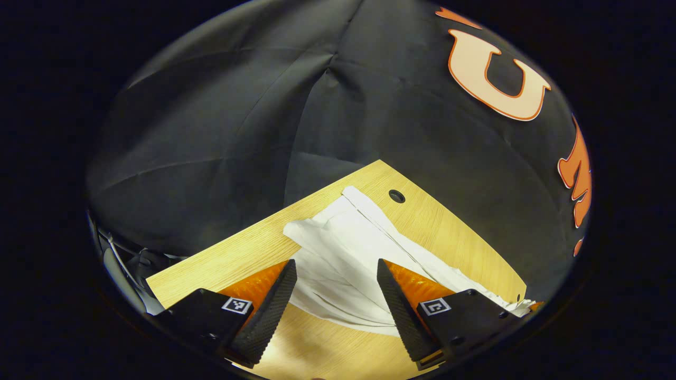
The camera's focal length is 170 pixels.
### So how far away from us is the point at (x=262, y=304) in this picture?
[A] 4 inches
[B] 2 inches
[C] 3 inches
[C] 3 inches

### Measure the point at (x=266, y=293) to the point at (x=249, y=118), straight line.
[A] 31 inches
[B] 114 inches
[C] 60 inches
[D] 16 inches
[D] 16 inches

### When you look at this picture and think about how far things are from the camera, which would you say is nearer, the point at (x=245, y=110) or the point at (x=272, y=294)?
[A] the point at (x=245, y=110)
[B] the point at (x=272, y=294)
[B] the point at (x=272, y=294)

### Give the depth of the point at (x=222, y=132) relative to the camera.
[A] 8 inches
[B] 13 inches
[B] 13 inches

